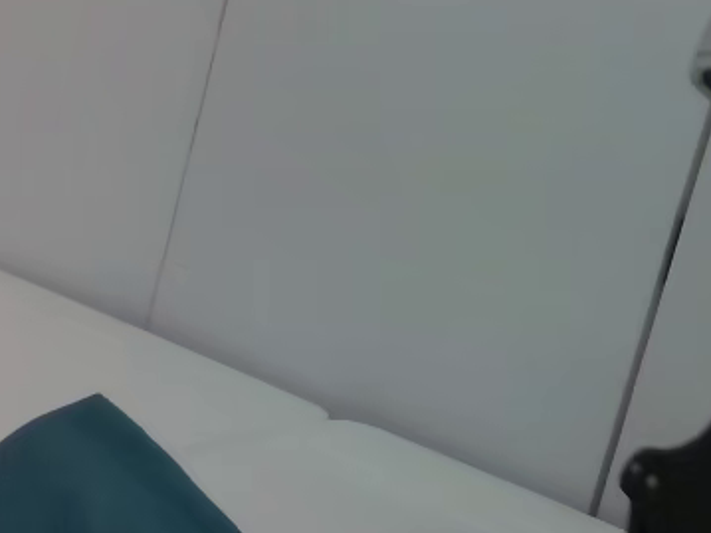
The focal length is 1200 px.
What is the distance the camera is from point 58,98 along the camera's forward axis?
39.52 inches

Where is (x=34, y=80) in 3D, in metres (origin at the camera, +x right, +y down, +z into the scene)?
(-0.269, -0.156, 1.015)

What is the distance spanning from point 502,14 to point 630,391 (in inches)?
10.49

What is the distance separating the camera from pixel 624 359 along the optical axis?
0.78 m

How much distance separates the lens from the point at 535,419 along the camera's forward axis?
2.660ft

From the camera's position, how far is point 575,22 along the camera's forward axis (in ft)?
2.60

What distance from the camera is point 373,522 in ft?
2.19

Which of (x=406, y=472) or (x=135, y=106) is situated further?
(x=135, y=106)

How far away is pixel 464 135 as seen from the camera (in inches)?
32.79

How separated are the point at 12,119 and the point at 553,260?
0.49 meters

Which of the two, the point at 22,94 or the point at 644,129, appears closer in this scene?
the point at 644,129

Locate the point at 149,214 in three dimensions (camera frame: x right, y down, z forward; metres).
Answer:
(-0.164, -0.041, 0.964)

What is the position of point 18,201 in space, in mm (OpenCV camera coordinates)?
(-284, -55, 1025)

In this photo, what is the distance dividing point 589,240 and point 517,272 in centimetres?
5.4

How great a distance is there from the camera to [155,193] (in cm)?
96.1

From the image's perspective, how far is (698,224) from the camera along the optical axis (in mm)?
757

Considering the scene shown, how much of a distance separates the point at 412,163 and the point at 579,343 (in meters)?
0.17

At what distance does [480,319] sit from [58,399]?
0.28 metres

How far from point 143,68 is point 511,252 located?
34.6 cm

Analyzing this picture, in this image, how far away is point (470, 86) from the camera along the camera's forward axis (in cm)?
83.0

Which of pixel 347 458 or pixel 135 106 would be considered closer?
pixel 347 458
